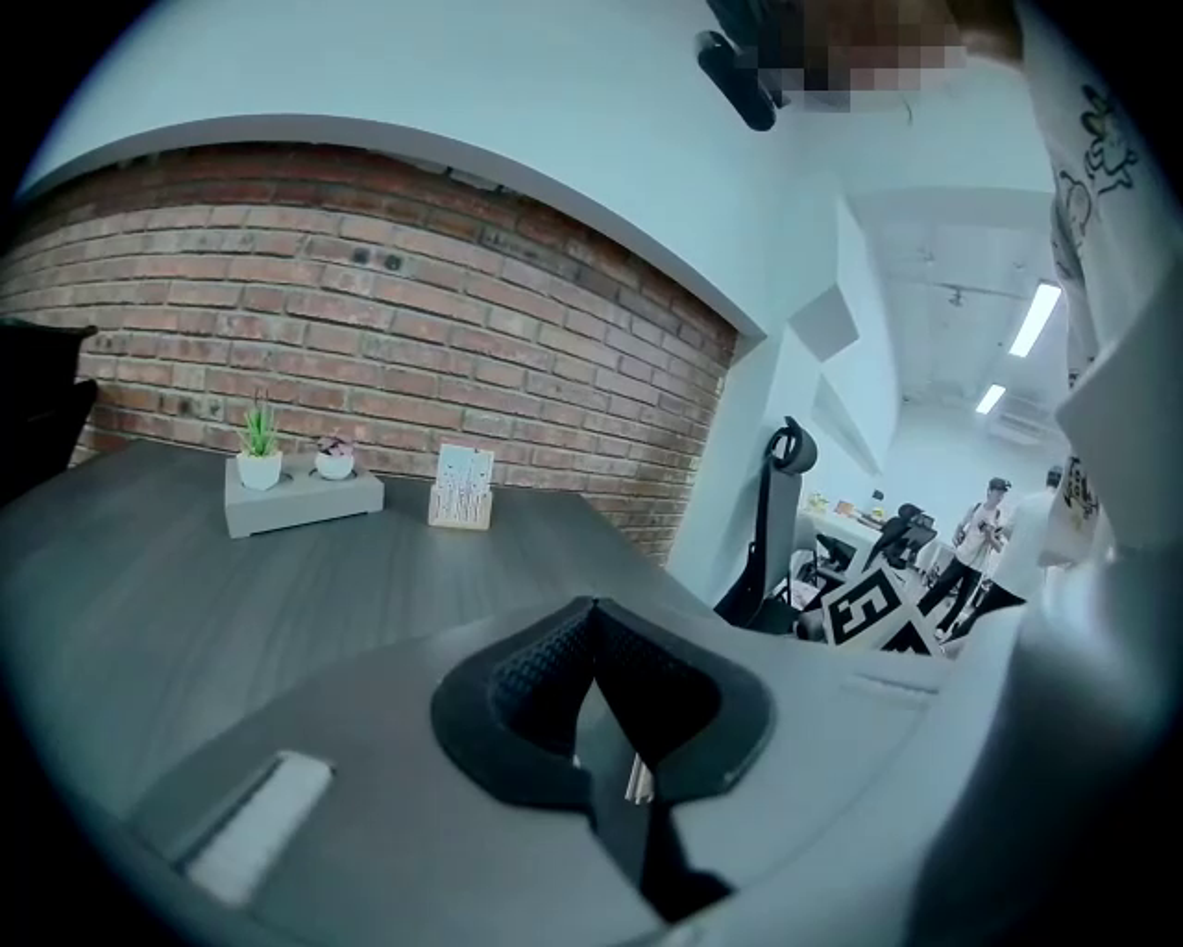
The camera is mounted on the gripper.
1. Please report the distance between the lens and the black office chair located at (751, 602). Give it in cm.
78.9
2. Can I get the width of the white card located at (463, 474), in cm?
8.7
